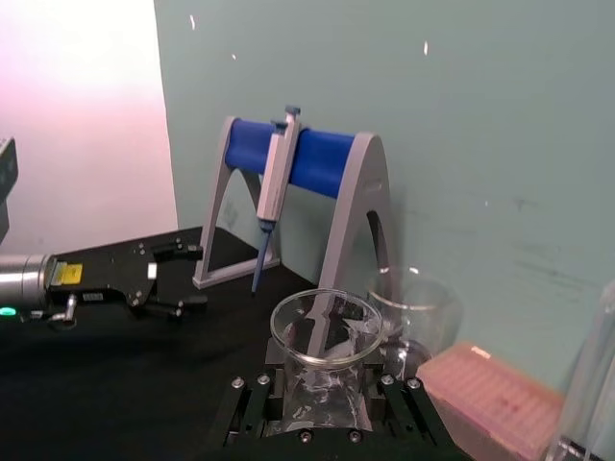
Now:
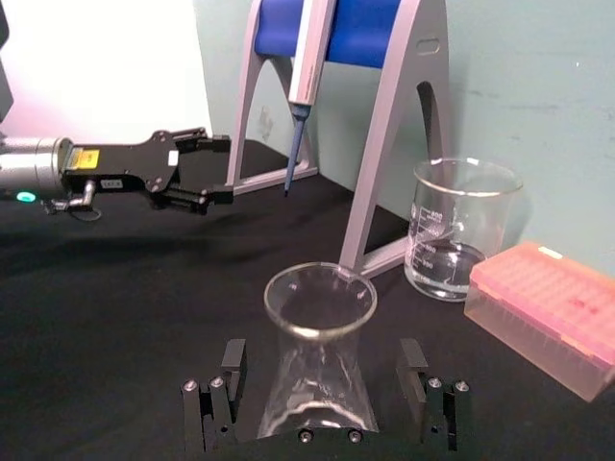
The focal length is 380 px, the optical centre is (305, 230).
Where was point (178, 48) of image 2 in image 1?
[148, 139]
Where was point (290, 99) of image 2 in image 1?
[258, 213]
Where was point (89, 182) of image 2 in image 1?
[72, 297]
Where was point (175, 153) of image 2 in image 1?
[154, 265]
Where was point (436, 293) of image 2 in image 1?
hidden
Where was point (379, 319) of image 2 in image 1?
hidden
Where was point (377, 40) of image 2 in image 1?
[332, 175]
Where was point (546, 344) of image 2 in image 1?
[481, 440]
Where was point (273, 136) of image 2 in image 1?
[237, 225]
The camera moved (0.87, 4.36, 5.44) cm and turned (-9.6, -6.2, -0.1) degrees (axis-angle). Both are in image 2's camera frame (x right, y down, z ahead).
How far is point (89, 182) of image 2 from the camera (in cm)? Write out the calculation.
Match in image 1: (72, 297)
Lens distortion: small
Corrected for the turn = (72, 297) rotated by (9.6, 6.2, 0.1) degrees = (128, 230)
Parallax in y = 230 − 182 = 48 px
Pixels from centre = 230 − 230 = 0 px
Depth = (focal length × move down − pixels from centre × move ahead) / parallax = (380 × 4.36 − 0 × 5.44) / 48 = (1656.8 − 0) / 48 = 1656.8 / 48 = 34.5 cm
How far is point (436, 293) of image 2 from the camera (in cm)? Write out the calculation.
Match in image 1: hidden, so can't triangulate
Depth ≈ 36.3 cm
